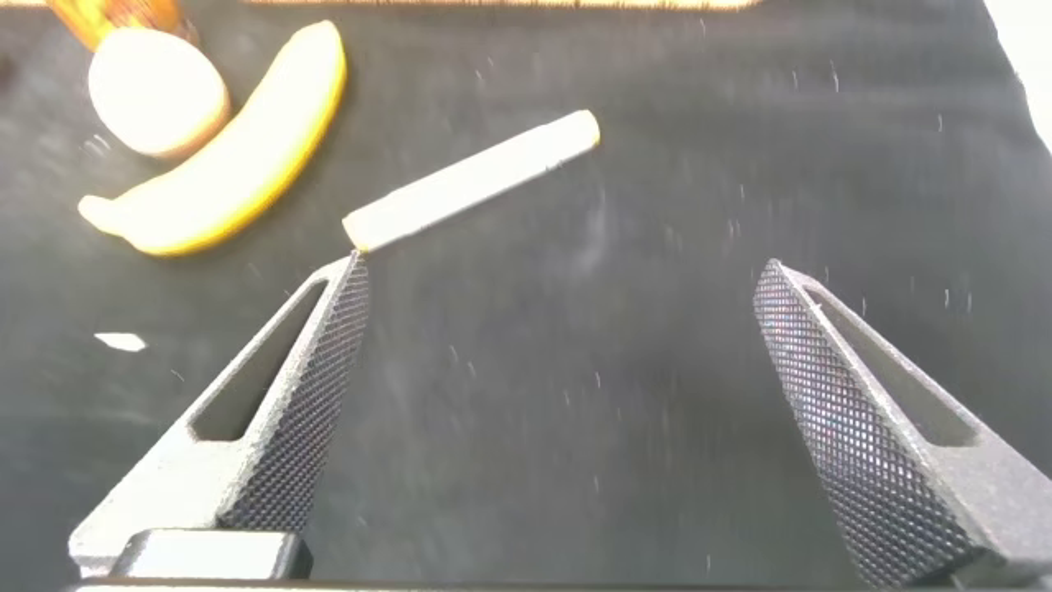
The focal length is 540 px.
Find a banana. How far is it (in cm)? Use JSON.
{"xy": [194, 204], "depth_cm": 28.3}
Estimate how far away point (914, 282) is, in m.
0.27
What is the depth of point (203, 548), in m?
0.06
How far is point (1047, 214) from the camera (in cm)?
28.0
